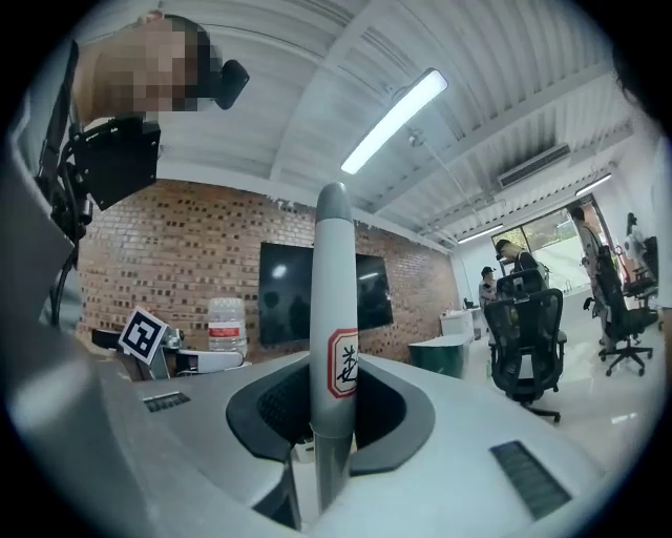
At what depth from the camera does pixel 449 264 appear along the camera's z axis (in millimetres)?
4826

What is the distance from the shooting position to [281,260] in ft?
3.948

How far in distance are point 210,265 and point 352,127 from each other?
6.842ft

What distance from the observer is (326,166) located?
201.7 centimetres

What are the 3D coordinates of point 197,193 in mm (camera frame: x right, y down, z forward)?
(-1461, -765, 1284)

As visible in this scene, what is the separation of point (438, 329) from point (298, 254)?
3.696m

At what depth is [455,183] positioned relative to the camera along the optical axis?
2.313 m

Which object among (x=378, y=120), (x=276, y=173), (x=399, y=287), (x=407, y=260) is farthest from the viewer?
(x=407, y=260)

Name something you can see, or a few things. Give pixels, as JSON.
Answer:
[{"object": "broom handle", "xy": [331, 263]}]

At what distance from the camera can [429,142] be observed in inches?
62.96

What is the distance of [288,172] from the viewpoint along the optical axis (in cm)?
203.7

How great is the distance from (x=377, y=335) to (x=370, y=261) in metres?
1.140

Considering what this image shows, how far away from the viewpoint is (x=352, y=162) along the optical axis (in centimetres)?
148.2

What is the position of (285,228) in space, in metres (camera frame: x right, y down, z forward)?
(-0.586, -0.435, 1.777)

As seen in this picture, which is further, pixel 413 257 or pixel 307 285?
pixel 413 257

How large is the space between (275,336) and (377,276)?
1181 mm

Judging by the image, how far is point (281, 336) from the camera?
1.043 meters

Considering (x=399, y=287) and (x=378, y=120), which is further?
(x=399, y=287)
